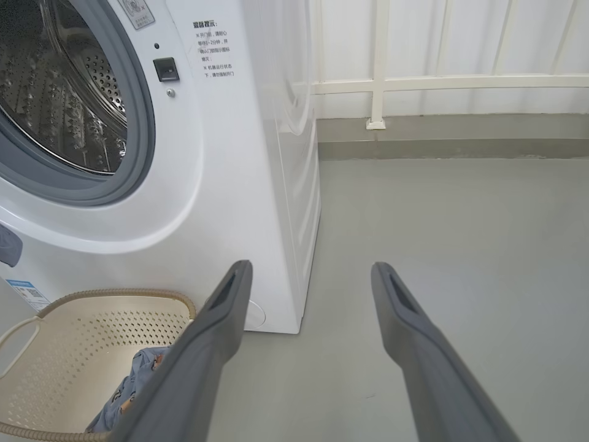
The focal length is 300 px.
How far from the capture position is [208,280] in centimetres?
47.0

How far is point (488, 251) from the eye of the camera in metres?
0.649

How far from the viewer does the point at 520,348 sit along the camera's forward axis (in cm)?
47.3

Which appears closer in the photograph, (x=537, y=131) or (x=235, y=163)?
(x=235, y=163)

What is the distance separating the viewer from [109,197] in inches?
16.54

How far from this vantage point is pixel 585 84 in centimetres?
89.6

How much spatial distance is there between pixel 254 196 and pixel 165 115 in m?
0.132

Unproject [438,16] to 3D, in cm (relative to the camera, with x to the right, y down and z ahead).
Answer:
(44.1, -62.6, 88.5)

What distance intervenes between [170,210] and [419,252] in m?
0.529

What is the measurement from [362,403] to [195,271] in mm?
322

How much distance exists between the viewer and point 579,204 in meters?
0.728

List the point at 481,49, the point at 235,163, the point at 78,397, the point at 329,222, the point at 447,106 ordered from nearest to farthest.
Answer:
1. the point at 235,163
2. the point at 78,397
3. the point at 329,222
4. the point at 481,49
5. the point at 447,106

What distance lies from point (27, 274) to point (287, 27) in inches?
24.08

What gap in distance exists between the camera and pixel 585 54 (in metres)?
0.874

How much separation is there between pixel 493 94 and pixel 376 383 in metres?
1.078

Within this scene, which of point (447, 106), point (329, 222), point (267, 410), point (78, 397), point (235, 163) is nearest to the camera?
point (235, 163)

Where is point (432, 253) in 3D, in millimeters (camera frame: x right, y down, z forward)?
(310, 73, 665)

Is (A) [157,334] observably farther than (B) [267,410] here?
Yes

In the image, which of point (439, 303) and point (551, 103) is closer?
point (439, 303)

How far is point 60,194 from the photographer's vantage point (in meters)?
0.436

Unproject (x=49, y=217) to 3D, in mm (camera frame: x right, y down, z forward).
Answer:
(-382, -5, 465)

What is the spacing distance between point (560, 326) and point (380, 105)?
32.70 inches

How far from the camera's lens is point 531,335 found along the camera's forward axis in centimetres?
48.8
